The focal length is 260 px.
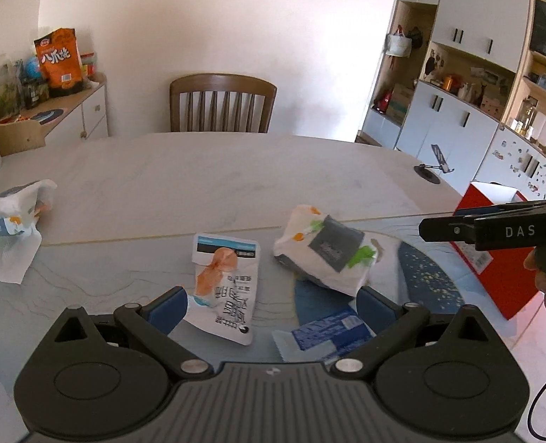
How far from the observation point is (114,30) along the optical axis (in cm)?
66.4

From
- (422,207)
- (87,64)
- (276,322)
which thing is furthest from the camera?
(87,64)

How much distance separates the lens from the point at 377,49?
1.032 m

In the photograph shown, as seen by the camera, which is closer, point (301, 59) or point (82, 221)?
point (82, 221)

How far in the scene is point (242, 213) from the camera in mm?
329

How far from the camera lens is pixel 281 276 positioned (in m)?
0.264

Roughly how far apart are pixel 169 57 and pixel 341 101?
830mm

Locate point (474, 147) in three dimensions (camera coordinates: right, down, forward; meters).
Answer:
(1.594, -0.591, 1.583)

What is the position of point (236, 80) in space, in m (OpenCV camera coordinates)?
(-0.146, -0.563, 0.943)

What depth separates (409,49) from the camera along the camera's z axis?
213.7cm

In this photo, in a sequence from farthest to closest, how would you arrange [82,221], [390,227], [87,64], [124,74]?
1. [124,74]
2. [87,64]
3. [390,227]
4. [82,221]

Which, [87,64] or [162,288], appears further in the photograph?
[87,64]

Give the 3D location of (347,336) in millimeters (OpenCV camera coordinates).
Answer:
(63, 97, 204)

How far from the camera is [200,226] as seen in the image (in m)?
0.298

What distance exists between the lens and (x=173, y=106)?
2.984 feet

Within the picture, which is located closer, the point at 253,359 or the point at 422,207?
the point at 253,359

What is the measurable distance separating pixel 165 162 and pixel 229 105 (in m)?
0.754

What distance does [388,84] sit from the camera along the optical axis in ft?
8.018

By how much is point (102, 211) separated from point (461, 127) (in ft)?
7.773

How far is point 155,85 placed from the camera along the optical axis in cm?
89.0

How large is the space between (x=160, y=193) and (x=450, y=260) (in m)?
0.430

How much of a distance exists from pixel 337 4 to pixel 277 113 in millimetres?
612

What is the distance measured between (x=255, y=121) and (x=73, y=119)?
2.436 ft
